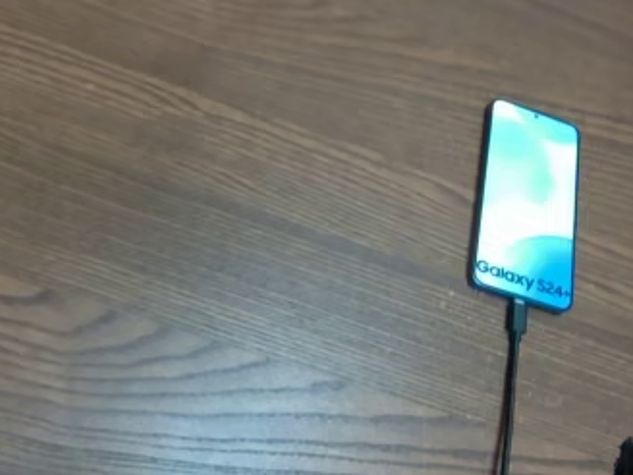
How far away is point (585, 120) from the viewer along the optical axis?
1.718 feet

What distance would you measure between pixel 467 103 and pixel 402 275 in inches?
6.28

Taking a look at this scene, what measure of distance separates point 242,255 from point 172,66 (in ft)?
0.470

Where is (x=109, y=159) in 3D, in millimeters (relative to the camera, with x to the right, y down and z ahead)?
(-130, -49, 386)

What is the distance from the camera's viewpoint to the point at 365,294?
40.3 centimetres

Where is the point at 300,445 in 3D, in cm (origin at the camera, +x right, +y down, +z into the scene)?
(-1.0, 11.9, 35.3)

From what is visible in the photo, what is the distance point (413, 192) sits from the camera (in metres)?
0.446

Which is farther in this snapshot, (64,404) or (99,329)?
(99,329)

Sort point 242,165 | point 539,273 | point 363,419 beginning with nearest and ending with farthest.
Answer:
point 363,419 → point 242,165 → point 539,273

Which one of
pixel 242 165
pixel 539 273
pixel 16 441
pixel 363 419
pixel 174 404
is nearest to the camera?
pixel 16 441

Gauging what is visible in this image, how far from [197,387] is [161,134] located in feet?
0.542

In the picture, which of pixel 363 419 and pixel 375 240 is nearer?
pixel 363 419

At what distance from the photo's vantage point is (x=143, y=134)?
1.314ft

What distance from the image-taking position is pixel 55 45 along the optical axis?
1.334 ft

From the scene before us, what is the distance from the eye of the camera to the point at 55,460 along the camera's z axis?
31.1cm

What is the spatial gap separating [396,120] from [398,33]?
0.266ft

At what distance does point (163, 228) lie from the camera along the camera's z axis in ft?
1.245

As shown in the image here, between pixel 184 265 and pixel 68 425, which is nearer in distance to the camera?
pixel 68 425

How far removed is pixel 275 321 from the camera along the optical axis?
1.238 feet

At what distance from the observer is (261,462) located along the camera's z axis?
34.2 cm

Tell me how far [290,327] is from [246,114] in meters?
0.150

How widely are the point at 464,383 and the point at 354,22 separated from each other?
0.919 ft

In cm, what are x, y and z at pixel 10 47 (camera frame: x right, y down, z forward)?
(-19.8, -12.3, 39.6)
